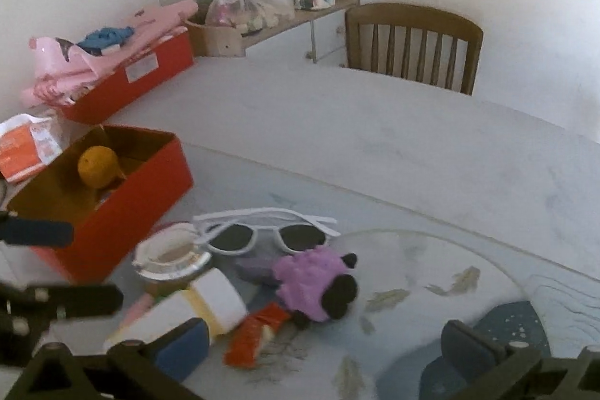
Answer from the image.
(1) If someone looked at this image through the back of the sheet, on which side of the red packet at (x=254, y=336) would they see the orange-and-white packet at (x=24, y=147), right or left?
A: left B: right
Solution: B
(2) If the white-lidded jar were perfectly sharp in this shot, would any blur on the orange-and-white packet at (x=24, y=147) come from it being in front of the focus or behind the focus?
A: behind the focus B: in front of the focus
Solution: A
(3) A laser rangefinder at the camera fires one pulse that strikes both the purple plush toy and the orange-and-white packet at (x=24, y=147). Does the reflection off the purple plush toy come back earlier?
A: no B: yes
Solution: B
(4) In image pixels, stepping by dx = x of the orange-and-white packet at (x=24, y=147) minus x of the white-lidded jar moves you which way, right or left?
A: right B: left
Solution: B
